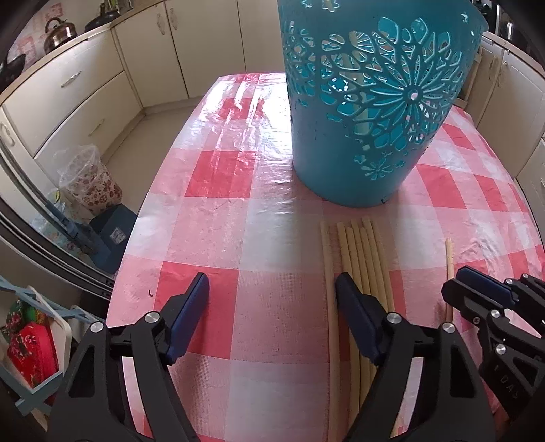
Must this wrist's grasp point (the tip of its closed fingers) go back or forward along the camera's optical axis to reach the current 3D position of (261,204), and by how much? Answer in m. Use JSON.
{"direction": "forward", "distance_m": 0.026}

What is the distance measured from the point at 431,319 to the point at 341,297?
0.074 m

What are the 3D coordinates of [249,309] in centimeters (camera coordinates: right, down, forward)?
(-1.3, 5.2, 11.6)

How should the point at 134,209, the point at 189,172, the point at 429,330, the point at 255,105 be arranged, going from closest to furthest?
the point at 429,330 → the point at 189,172 → the point at 255,105 → the point at 134,209

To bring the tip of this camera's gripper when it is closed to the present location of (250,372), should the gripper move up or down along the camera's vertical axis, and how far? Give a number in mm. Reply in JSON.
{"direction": "down", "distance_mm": 50}

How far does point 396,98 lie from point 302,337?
132 millimetres

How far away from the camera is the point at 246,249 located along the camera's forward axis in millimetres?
137

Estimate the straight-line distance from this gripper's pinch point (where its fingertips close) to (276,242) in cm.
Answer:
2.2

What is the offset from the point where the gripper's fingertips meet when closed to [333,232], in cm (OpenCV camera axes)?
(4.4, -2.7, 1.2)

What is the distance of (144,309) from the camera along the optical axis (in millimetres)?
112

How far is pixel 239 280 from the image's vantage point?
0.126m

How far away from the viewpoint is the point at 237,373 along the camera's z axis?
0.094 m

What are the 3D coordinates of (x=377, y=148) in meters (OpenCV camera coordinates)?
(0.058, -0.040, 0.099)

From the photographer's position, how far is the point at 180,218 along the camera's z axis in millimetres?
150

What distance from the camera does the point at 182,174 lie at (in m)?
0.173

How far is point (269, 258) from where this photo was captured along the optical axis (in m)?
0.133

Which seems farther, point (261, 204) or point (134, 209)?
point (134, 209)

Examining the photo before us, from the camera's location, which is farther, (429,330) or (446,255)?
(446,255)

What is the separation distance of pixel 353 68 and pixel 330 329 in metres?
0.133

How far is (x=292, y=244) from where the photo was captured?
0.453ft

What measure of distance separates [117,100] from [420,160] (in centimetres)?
139.3

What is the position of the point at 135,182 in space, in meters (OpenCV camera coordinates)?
(-0.621, -0.178, 0.803)

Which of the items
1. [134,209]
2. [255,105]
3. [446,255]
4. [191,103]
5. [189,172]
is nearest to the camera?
[446,255]

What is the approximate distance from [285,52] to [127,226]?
79.8 cm

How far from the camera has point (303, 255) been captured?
0.438ft

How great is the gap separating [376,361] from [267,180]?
0.479ft

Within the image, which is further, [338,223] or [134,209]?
[134,209]
